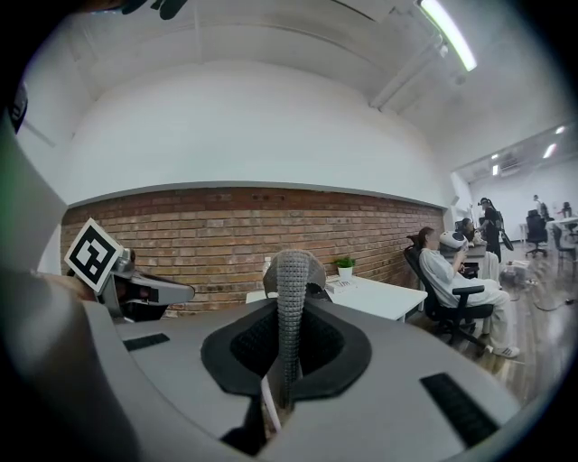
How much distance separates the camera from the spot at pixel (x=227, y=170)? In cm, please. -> 73.7 centimeters
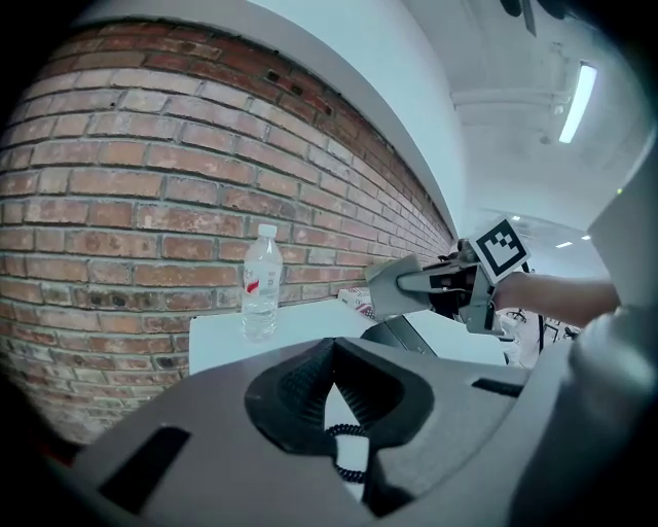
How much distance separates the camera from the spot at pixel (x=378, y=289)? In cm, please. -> 27.0 centimeters
